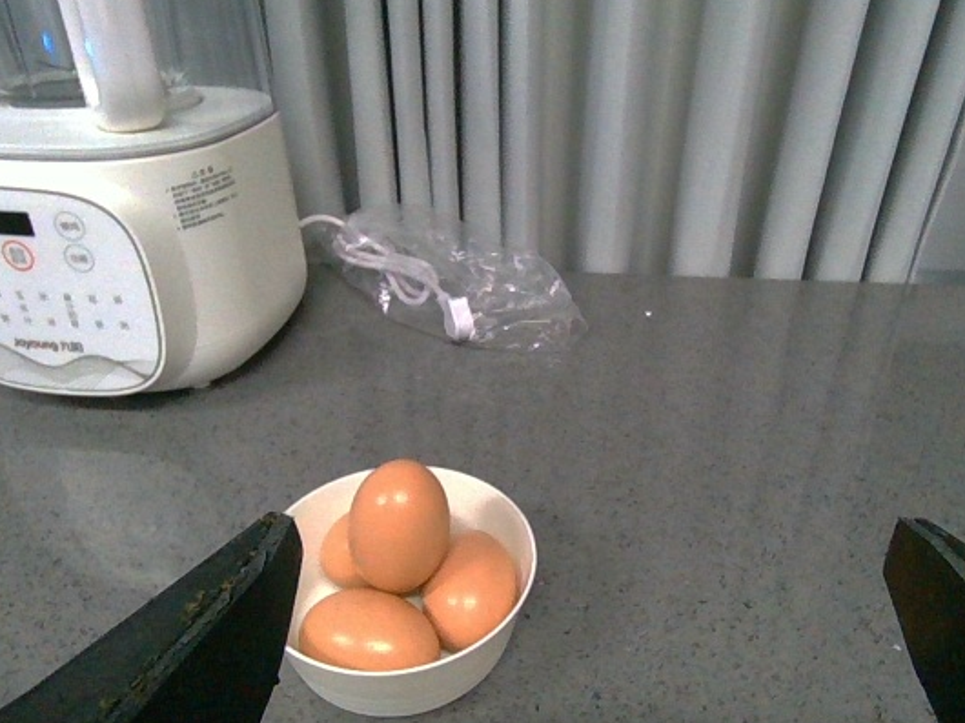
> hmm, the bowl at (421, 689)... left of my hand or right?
left
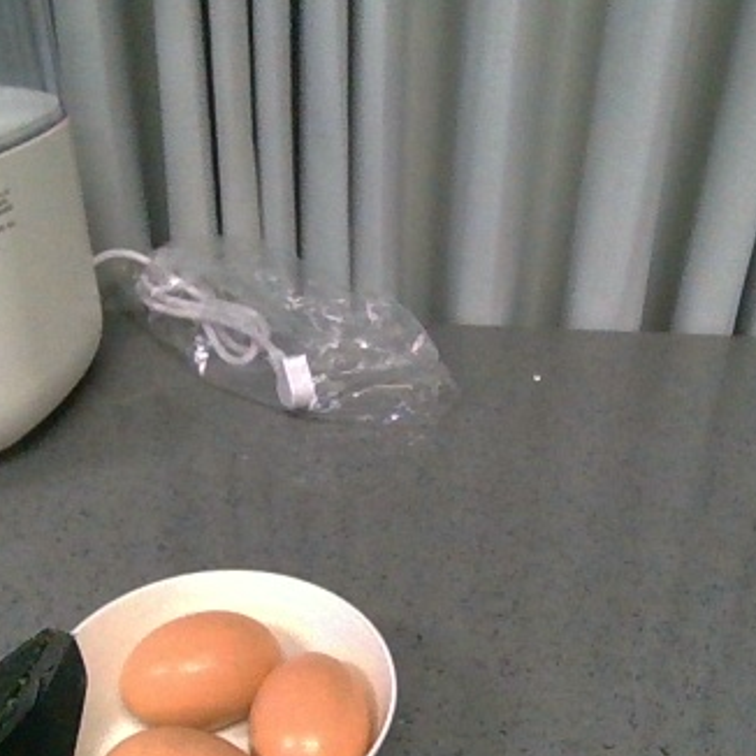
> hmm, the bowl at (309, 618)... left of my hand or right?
left
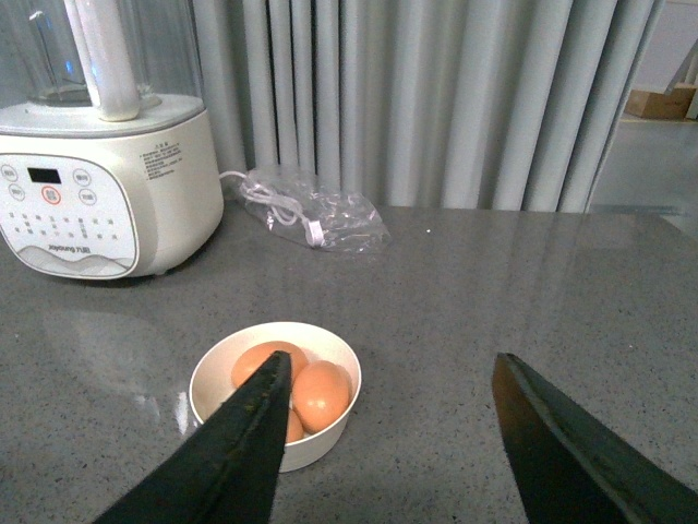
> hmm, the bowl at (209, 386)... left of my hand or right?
left
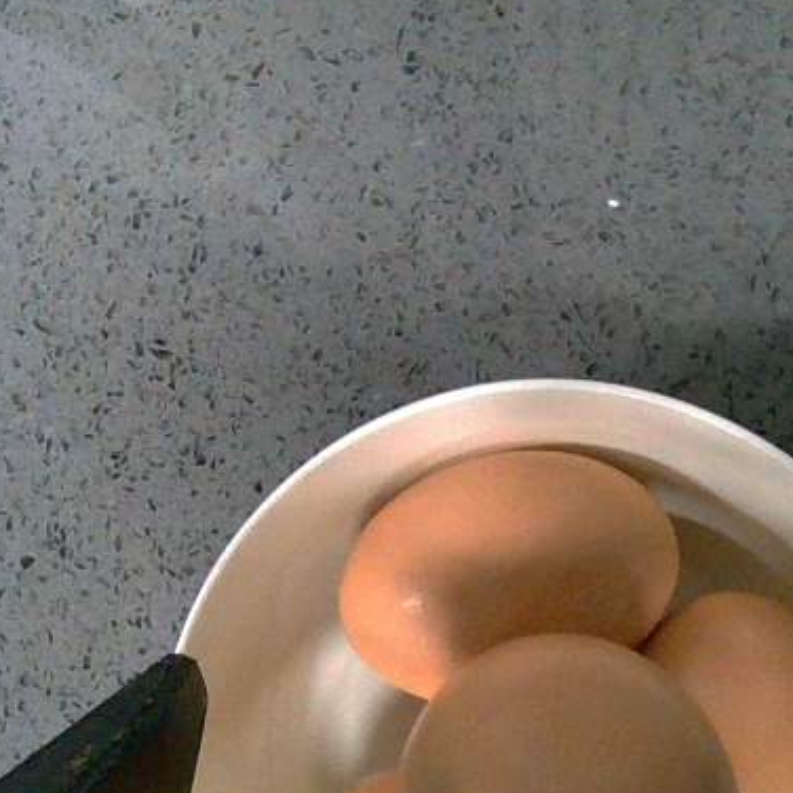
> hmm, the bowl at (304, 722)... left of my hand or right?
left
